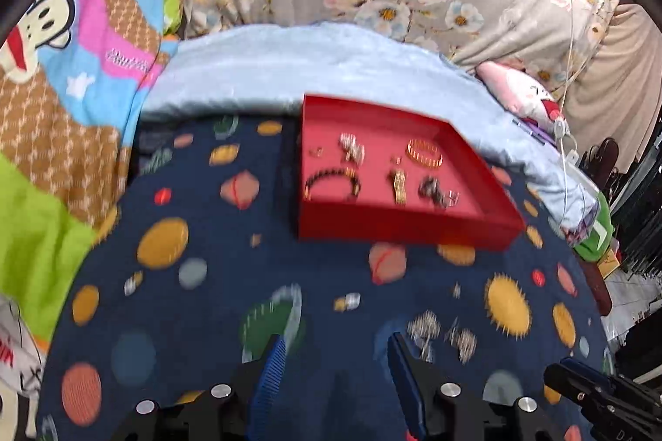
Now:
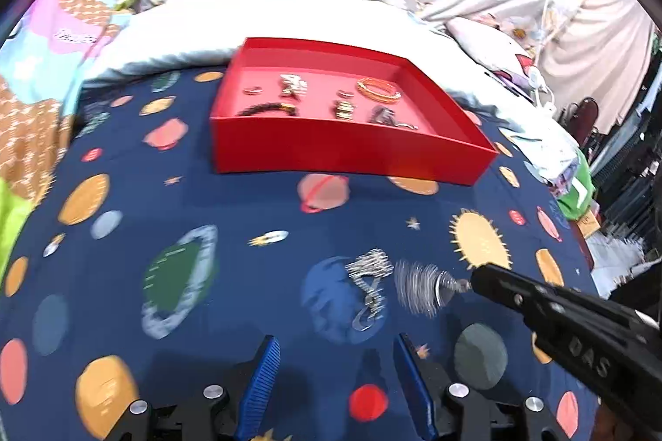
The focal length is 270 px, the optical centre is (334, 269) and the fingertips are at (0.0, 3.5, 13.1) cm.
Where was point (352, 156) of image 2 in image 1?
[409, 232]
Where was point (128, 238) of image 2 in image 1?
[218, 291]
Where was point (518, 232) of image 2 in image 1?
[539, 291]
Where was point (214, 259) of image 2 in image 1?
[301, 316]
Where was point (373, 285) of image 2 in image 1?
[426, 341]
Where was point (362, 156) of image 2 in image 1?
[417, 232]
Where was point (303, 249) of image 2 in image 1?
[374, 313]
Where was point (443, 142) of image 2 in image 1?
[482, 223]
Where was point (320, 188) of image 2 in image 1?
[384, 260]
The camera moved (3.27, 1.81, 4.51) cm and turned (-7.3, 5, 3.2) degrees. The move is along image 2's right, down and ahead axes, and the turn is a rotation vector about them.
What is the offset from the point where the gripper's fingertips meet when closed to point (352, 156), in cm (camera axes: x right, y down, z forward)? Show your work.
Same point in image 1: (409, 232)
Lens distortion: too large to triangulate
Depth ≈ 18.9 cm
Right of the camera ≈ 1.3 cm
Down from the camera ≈ -8.4 cm
From the fingertips = (right, down, depth) - fingertips = (1.3, -8.4, 18.9) - (0.0, 3.5, 13.1) = (1.3, -11.9, 5.8) cm
Is that point where the fingertips would close? no
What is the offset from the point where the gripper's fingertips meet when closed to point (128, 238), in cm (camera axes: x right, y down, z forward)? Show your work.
Same point in image 1: (218, 291)
Lens distortion: too large to triangulate
Depth ≈ 13.9 cm
Right of the camera ≈ -13.7 cm
Down from the camera ≈ -2.0 cm
From the fingertips = (right, down, depth) - fingertips = (-13.7, -2.0, 13.9) - (0.0, 3.5, 13.1) = (-13.7, -5.5, 0.8) cm
Is that point where the fingertips would close? no
